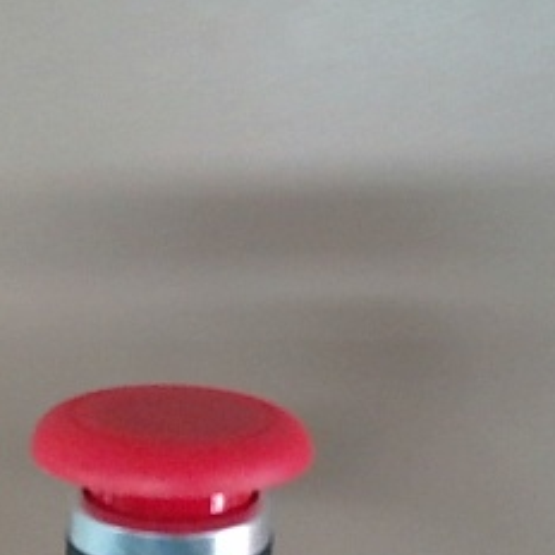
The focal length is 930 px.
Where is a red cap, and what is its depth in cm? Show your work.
Location: (171, 443)
Edge pixels: (32, 453), (312, 453)
Size in the image = 312 - 32 = 280 px
True size ≈ 3.8 cm
Distance from the camera = focal length × true size / size in the image = 930 × 3.8 / 280 = 12.6 cm
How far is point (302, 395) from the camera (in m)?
0.37
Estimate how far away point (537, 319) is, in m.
0.35
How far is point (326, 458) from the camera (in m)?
0.38
